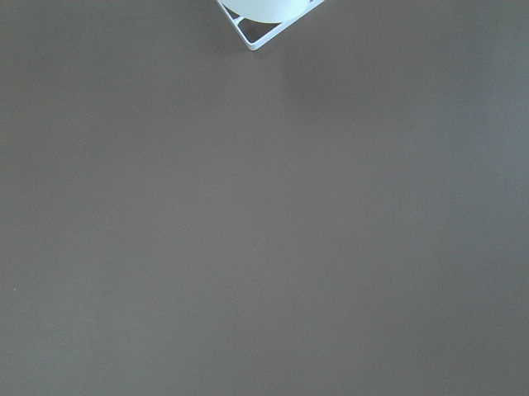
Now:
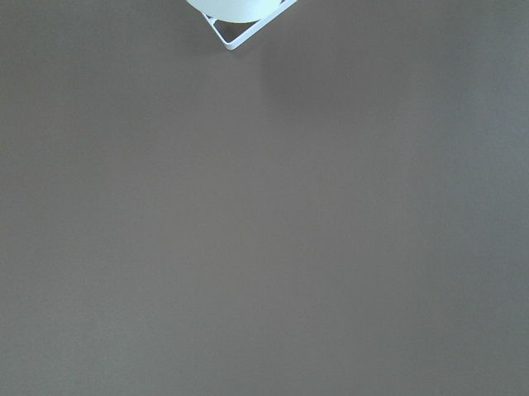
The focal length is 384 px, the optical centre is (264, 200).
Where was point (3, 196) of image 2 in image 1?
[25, 189]
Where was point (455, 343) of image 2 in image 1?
[467, 343]
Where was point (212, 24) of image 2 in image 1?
[236, 24]
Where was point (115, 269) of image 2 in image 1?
[133, 263]
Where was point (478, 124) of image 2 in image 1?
[493, 128]
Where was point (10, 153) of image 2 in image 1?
[33, 146]
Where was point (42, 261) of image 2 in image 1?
[61, 253]
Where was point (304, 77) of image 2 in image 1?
[324, 78]
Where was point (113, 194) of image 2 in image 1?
[134, 189]
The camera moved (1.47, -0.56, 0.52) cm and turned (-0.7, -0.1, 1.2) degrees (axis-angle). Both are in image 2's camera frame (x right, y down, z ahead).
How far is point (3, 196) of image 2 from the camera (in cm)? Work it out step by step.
In image 1: (25, 189)
Lens distortion: small
Without the rotation = (25, 189) rotated by (0.7, 0.1, -1.2) degrees = (26, 189)
Shift in x = 26 - 3 = 23 px
Pixels from centre = 26 - 264 = -238 px
Depth = (focal length * move right - pixels from centre * move ahead) / shift = (384 * 1.47 - (-238) * 0.52) / 23 = (564.48 - (-123.76)) / 23 = 688.24 / 23 = 29.9 cm
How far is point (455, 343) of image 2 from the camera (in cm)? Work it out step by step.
In image 1: (467, 343)
Lens distortion: small
Without the rotation = (467, 343) rotated by (0.7, 0.1, -1.2) degrees = (470, 334)
Shift in x = 470 - 455 = 15 px
Pixels from centre = 470 - 264 = 206 px
Depth = (focal length * move right - pixels from centre * move ahead) / shift = (384 * 1.47 - 206 * 0.52) / 15 = (564.48 - 107.12) / 15 = 457.36 / 15 = 30.5 cm
